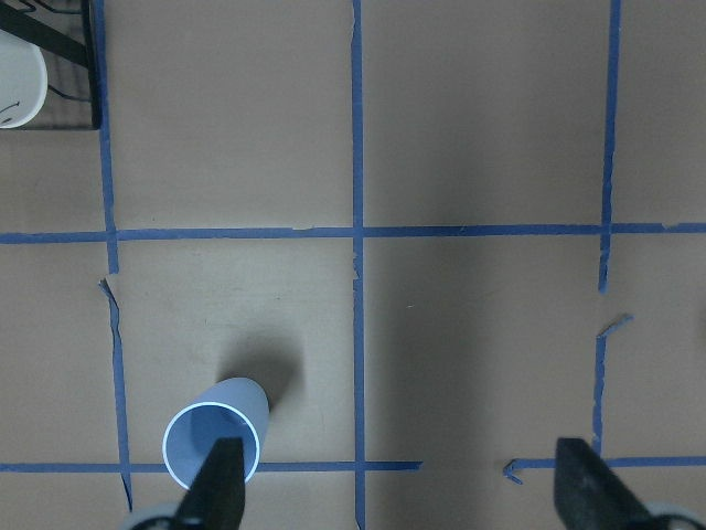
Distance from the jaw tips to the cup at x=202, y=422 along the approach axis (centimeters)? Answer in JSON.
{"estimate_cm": 30.4}
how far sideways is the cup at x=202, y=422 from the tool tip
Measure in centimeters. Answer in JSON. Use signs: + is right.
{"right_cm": -15.8}
